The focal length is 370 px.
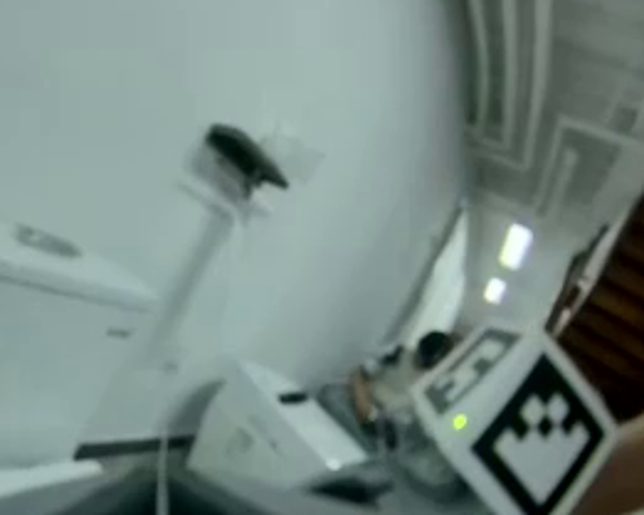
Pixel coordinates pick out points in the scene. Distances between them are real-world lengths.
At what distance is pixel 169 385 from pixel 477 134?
2.908 m

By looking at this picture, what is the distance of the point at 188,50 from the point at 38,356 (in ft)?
2.381

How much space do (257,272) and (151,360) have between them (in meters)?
0.497

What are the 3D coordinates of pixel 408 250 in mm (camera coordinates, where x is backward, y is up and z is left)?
(-2937, 56, -639)

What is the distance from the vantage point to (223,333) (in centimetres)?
131.1

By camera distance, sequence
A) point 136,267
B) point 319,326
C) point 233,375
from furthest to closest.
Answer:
point 319,326
point 233,375
point 136,267

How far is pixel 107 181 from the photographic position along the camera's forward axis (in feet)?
2.263

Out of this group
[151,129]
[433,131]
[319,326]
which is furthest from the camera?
[433,131]

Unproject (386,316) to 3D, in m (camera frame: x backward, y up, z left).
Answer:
(-3.239, -0.481, -0.539)

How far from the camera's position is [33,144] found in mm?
520

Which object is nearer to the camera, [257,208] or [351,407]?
[257,208]

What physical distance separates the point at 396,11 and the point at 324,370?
2.040m

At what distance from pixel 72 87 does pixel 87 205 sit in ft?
0.817

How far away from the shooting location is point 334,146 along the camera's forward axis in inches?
57.10

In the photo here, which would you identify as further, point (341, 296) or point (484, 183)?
point (484, 183)

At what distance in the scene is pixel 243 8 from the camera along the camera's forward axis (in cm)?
83.8

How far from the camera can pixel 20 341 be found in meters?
0.308

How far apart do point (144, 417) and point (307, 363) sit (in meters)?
1.175

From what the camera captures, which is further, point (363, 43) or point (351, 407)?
point (351, 407)

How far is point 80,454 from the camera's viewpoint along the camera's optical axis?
2.969 feet

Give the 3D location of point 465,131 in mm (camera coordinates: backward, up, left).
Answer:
(-3075, 974, -1162)

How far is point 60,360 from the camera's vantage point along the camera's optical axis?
370 mm

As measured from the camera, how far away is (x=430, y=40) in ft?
6.278
